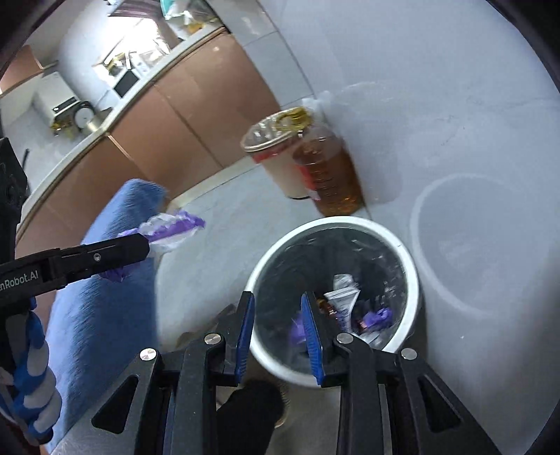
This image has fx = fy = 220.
Query: Compare the depth of point <338, 68> and the white wrapper at pixel <341, 301>; which is closer to the camera?
Result: point <338, 68>
Query: Which is nearer in depth, point <340, 285> or point <407, 87>?
Result: point <407, 87>
Query: Find which of point <190, 87> and point <236, 357> lies farther from the camera.
Result: point <190, 87>
Query: how far is point <406, 202> from the white wrapper at pixel <341, 301> in real life
(Unit: cm)
Result: 25
Query: Point <200, 146> — depth? (Unit: cm)
Result: 101
Query: Estimate the distance that separates point <407, 87> and point <236, 357>. (Unit: cm)
Result: 16
